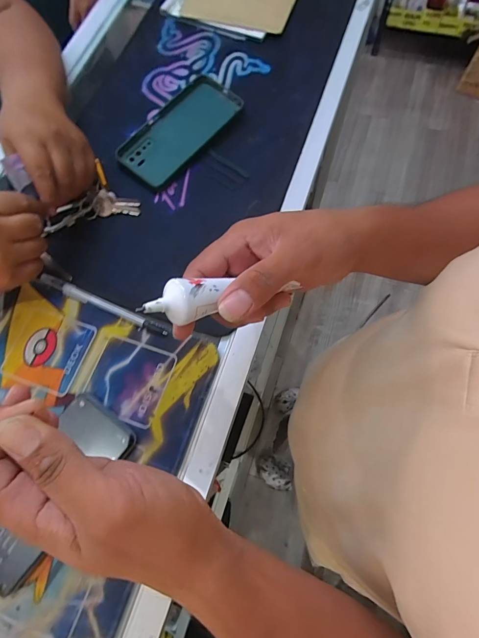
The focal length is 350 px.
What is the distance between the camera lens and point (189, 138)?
446 mm

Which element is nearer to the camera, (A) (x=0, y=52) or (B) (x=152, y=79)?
(A) (x=0, y=52)

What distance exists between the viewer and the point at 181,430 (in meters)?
0.34

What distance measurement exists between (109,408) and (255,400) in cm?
78.6

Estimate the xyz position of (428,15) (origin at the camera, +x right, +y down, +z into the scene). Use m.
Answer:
(0.890, -1.426, 1.659)

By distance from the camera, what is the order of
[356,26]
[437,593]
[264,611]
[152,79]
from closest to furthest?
[437,593], [264,611], [152,79], [356,26]

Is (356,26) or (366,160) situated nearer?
(356,26)

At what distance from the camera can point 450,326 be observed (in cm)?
21.2

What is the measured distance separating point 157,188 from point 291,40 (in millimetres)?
299

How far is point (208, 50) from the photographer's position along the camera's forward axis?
19.38 inches

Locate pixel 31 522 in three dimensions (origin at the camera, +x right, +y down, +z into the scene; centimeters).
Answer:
(-9.7, 9.4, 16.4)

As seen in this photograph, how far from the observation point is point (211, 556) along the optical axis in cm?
19.2

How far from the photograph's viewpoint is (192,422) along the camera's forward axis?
33.7 centimetres

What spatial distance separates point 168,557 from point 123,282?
1.022ft

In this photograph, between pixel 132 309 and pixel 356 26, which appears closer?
pixel 132 309

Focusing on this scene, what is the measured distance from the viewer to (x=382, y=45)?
1.92 m

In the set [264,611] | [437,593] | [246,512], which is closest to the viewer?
[437,593]

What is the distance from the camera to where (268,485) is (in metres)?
1.24

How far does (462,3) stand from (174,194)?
6.999ft

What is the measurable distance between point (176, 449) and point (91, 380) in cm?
10.8

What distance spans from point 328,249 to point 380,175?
1.69 metres

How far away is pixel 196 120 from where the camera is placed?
449 mm

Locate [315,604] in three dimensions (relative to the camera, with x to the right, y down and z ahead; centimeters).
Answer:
(5.0, 18.8, 23.2)
